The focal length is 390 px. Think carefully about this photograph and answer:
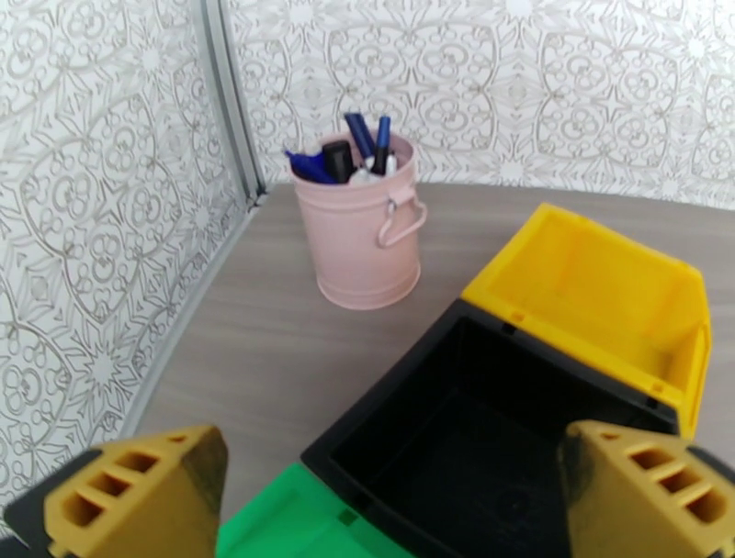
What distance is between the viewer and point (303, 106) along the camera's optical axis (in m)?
0.444

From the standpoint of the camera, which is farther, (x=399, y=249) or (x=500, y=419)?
(x=399, y=249)

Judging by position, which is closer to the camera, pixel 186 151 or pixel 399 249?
pixel 399 249

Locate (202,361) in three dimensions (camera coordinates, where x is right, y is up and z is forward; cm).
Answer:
(-15.1, -7.7, 28.2)

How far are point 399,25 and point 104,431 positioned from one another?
0.519 m

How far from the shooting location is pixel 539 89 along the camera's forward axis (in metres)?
0.379

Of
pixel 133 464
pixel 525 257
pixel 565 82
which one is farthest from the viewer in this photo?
pixel 565 82

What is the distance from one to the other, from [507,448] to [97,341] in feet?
1.146

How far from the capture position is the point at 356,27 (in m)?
0.368

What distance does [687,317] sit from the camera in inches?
8.43

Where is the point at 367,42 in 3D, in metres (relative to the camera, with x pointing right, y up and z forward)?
(-0.021, 0.255, 0.378)

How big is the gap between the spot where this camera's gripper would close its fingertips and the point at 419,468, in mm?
141

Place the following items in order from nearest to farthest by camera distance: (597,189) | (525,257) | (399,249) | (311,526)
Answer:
(311,526) < (525,257) < (399,249) < (597,189)

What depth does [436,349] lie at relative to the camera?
19.1 centimetres

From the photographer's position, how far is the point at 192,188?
0.410 m

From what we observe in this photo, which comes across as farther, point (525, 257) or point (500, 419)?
point (525, 257)

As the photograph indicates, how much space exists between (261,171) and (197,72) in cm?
17.8

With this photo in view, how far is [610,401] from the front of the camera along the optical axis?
157 millimetres

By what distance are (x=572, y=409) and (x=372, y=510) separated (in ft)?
0.393

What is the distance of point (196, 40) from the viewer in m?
0.354

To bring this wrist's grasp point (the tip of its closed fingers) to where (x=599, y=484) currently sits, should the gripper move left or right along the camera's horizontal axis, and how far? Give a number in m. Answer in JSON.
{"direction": "right", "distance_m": 0.048}

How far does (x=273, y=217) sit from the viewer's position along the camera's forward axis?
0.426 m

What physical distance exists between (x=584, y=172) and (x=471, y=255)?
0.226m

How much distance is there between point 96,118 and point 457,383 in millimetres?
381

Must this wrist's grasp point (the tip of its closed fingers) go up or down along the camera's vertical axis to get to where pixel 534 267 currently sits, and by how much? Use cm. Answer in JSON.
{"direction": "up", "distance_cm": 4.9}

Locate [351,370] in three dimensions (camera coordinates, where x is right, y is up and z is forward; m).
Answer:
(-0.024, -0.073, 0.269)

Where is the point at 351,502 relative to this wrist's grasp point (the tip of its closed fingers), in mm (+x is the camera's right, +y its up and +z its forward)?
(-16, -47, 43)
